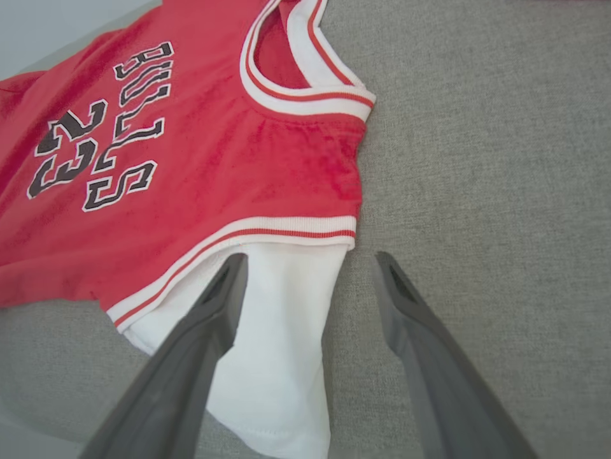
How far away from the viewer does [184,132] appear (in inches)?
8.33

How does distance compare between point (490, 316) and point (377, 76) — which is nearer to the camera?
point (490, 316)

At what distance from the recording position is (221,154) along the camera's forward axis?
0.193 metres

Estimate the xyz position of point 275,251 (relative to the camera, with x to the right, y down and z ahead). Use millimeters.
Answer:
(-14, 10, 145)

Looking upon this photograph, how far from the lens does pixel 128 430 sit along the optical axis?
0.055 metres

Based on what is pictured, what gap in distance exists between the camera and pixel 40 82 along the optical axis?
1.112ft

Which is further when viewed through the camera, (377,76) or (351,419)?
(377,76)

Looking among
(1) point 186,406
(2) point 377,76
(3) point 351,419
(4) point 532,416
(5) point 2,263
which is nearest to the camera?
(1) point 186,406

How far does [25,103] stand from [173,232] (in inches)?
12.20

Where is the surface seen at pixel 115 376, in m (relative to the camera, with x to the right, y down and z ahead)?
(-0.120, 0.093, 0.198)

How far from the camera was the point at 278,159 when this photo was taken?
174 millimetres

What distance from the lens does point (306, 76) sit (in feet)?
0.595

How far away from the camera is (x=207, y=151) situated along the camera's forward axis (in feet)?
0.645

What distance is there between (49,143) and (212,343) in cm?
31.1

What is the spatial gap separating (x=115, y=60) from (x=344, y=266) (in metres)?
0.299

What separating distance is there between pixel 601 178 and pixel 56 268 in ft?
1.007

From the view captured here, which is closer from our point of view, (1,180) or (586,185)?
(586,185)

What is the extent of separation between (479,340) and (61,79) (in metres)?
0.418

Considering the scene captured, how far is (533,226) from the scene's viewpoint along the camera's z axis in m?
0.124

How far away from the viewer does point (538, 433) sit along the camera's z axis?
4.47 inches

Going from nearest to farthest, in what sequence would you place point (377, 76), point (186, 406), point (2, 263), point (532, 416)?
point (186, 406) < point (532, 416) < point (377, 76) < point (2, 263)

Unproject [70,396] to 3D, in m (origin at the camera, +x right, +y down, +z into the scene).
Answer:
(-0.160, 0.114, 0.213)

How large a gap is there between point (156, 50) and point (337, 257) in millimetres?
252
